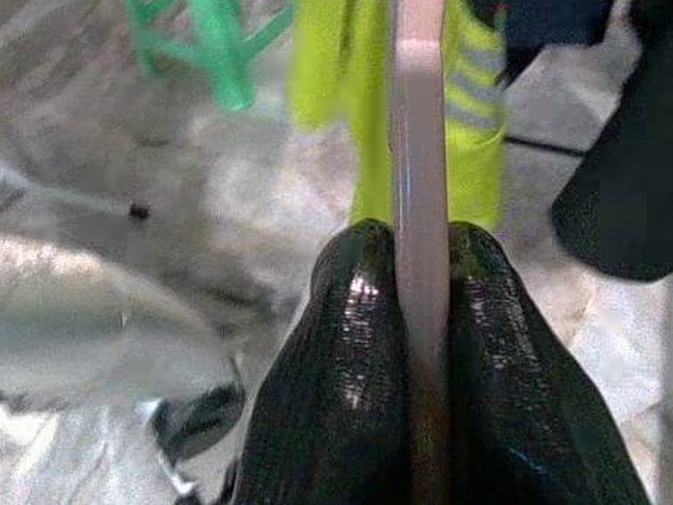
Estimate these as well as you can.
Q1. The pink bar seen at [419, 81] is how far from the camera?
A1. 7.6 centimetres

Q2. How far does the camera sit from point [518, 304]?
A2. 6.8 centimetres

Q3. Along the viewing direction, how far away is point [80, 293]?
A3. 37.7 centimetres

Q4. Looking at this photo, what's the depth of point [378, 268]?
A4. 7.3 centimetres

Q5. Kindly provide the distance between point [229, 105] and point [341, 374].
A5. 118.3 centimetres

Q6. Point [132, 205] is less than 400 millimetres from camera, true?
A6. No

